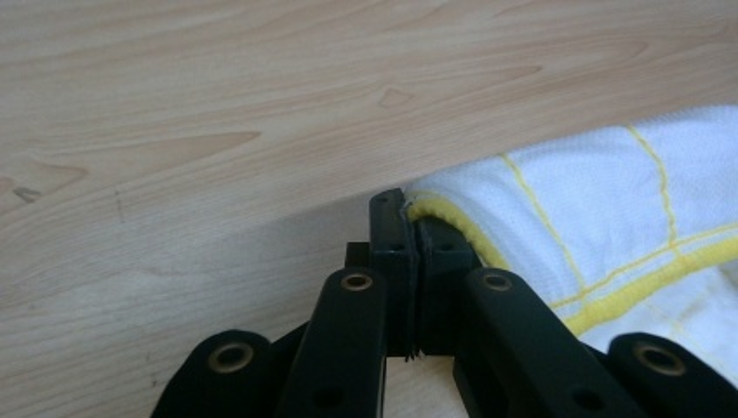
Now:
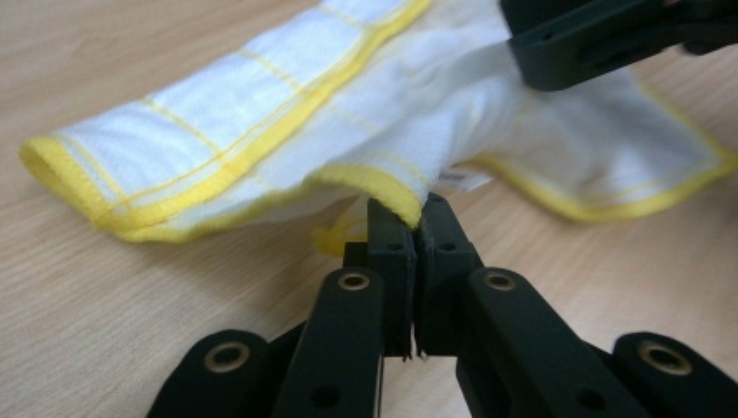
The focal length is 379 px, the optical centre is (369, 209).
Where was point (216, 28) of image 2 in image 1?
[493, 103]
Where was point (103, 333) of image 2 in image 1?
[413, 392]
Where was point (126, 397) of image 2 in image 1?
out of view
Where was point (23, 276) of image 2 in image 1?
hidden
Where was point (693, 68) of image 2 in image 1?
out of view
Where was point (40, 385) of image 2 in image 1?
out of view
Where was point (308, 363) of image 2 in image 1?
on the gripper
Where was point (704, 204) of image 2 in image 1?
out of view
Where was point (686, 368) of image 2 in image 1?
on the gripper
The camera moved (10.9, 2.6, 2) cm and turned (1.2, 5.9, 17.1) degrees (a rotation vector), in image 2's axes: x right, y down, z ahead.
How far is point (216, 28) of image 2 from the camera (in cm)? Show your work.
Match in image 1: (493, 103)
Lens distortion: small
With the camera's turn undone = (493, 103) rotated by (-1.2, -5.9, -17.1) degrees = (417, 89)
Shift in x = 417 - 216 = 201 px
Pixels from centre = 417 - 369 = 48 px
Depth = (focal length · move right - pixels from centre · move ahead) / shift = (379 · 10.9 - 48 · 2) / 201 = (4131.1 - 96) / 201 = 4035.1 / 201 = 20.1 cm
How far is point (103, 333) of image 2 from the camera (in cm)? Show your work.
Match in image 1: (413, 392)
Lens distortion: small
With the camera's turn undone = (413, 392) rotated by (-1.2, -5.9, -17.1) degrees = (427, 384)
Shift in x = 427 - 103 = 324 px
Pixels from centre = 427 - 369 = 58 px
Depth = (focal length · move right - pixels from centre · move ahead) / shift = (379 · 10.9 - 58 · 2) / 324 = (4131.1 - 116) / 324 = 4015.1 / 324 = 12.4 cm
